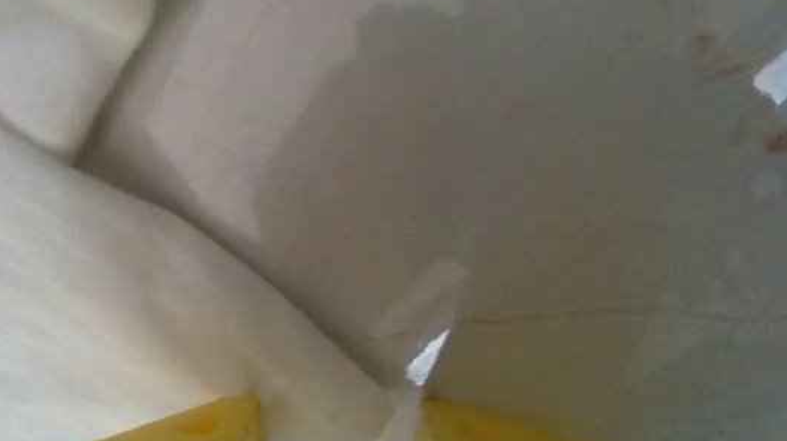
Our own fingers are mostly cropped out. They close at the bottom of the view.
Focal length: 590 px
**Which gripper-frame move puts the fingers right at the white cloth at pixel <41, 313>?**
I'd say 1.9 inches left, 0.6 inches up and 0.4 inches forward.

